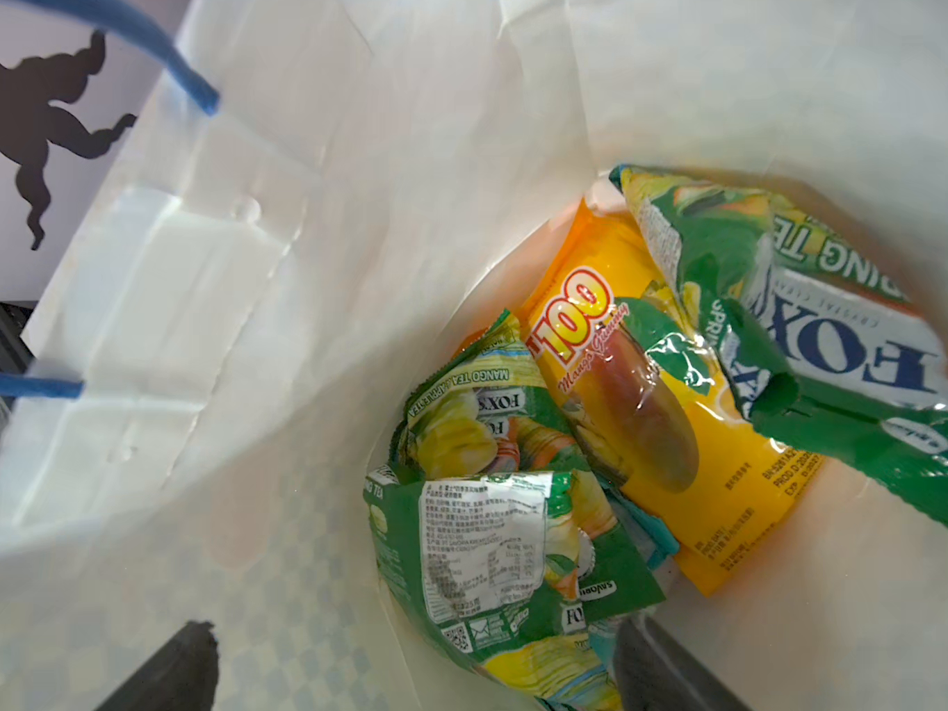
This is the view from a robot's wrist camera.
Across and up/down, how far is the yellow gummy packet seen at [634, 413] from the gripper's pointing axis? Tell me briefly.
The gripper should go 11.7cm right and 4.1cm down.
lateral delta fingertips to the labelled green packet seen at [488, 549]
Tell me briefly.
Roughly 3.1cm right.
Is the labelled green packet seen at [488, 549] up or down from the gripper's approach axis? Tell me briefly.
Go down.
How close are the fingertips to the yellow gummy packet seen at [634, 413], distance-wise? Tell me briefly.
The gap is 20.2cm.
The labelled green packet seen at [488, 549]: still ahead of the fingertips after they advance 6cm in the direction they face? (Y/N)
Y
